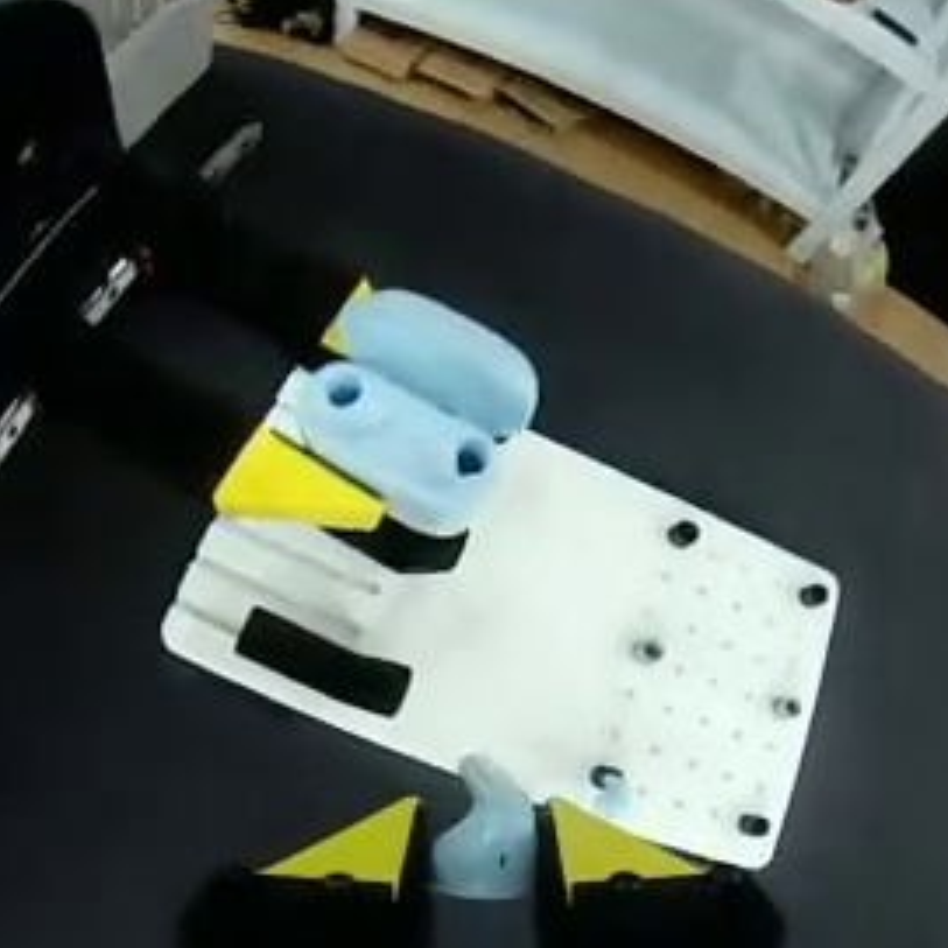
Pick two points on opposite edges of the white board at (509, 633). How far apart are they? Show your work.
Real size ≈ 15.3 cm
Edge pixels: (457, 764), (581, 456)
Apparent size = √((581 - 457)² + (764 - 456)²) = 332 px
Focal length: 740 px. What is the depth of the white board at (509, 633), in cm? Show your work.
Distance from the camera = focal length × real size / apparent size = 740 × 15.3 / 332 = 34.1 cm
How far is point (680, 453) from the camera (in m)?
0.373
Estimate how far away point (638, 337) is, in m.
0.387
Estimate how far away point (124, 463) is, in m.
0.303
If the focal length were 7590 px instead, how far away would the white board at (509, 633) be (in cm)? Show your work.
Distance from the camera = focal length × real size / apparent size = 7590 × 15.3 / 332 = 349.8 cm
